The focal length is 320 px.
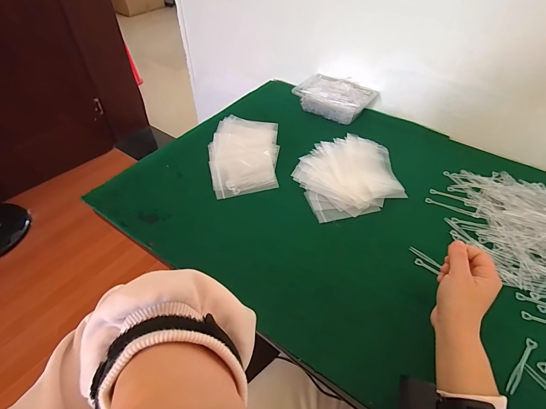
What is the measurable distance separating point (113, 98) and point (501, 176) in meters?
1.98

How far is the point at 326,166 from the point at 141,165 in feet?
1.21

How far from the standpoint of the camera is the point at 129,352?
147 mm

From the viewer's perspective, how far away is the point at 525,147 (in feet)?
2.25

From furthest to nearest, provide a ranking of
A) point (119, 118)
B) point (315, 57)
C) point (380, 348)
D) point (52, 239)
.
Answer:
point (119, 118) → point (52, 239) → point (315, 57) → point (380, 348)

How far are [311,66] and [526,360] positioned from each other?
2.474ft

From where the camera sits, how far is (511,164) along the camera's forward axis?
682 mm

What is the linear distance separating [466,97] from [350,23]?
0.31 m

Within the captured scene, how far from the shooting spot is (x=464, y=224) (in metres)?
0.56

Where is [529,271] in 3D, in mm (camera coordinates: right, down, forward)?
(388, 102, 488)

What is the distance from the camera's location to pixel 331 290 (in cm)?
51.5

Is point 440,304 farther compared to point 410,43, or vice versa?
point 410,43

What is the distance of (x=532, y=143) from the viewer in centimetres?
67.7

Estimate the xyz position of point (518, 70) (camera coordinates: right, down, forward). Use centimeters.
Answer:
(49.0, -26.8, 64.4)

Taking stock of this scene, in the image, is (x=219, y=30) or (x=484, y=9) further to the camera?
(x=219, y=30)

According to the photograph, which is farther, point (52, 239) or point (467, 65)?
point (52, 239)

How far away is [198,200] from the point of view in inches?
23.12

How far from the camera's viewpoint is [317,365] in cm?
48.1

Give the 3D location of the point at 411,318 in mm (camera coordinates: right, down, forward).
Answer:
(201, 165, 466)

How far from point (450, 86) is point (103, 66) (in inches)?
69.24

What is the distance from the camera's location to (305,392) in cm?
52.8

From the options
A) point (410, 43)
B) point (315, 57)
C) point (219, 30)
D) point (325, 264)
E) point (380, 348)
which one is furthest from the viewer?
point (219, 30)

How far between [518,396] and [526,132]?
0.54 meters
